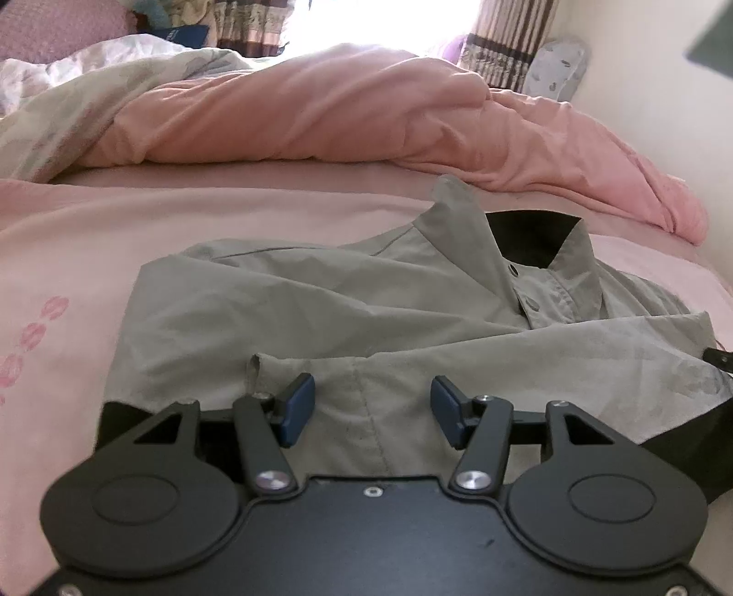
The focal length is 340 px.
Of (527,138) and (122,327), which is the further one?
(527,138)

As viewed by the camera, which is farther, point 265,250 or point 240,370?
point 265,250

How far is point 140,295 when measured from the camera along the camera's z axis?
156 mm

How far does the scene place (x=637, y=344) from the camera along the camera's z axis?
7.84 inches

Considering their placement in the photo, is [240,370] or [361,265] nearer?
[240,370]

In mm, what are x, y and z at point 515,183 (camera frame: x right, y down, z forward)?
(220, -179, 478)

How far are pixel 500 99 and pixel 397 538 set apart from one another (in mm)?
706

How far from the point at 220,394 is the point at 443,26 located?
9.062 ft

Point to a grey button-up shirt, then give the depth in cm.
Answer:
(284,312), 16.6 cm

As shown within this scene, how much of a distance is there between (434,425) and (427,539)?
0.100 m

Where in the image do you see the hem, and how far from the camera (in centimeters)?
(254, 372), 14.2 centimeters

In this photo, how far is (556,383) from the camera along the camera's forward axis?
0.171 meters

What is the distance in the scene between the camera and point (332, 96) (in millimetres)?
363

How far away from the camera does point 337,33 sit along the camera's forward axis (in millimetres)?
2053

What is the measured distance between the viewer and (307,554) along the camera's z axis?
0.041 metres

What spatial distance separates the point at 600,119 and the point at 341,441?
2.193 meters

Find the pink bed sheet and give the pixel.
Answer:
[64,257]

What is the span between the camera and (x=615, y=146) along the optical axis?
0.567 m

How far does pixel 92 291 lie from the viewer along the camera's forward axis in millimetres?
172

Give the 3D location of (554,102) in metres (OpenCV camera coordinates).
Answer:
(0.409, -0.446, 0.602)
